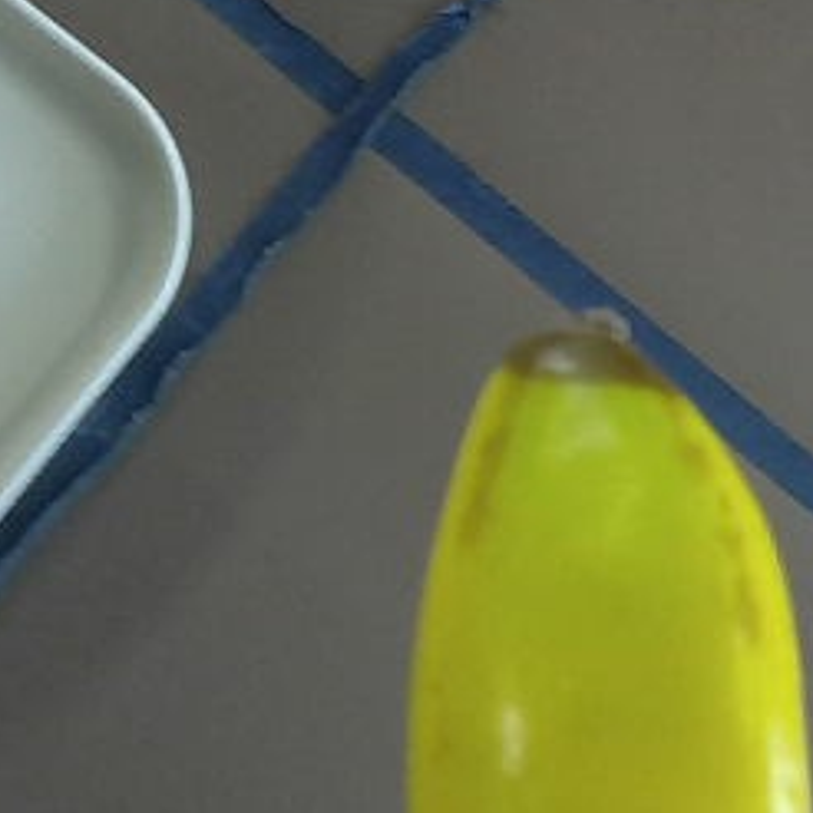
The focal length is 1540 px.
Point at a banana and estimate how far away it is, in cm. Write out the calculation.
Location: (609, 761)
Edges: (410, 710), (800, 688)
Apparent size = sqrt((800 - 410)^2 + (710 - 688)^2) = 391 px
Actual size: about 3.9 cm
Distance from the camera = focal length * actual size / apparent size = 1540 * 3.9 / 391 = 15.4 cm
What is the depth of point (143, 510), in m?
0.292
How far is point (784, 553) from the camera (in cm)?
31.2
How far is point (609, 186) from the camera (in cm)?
31.5
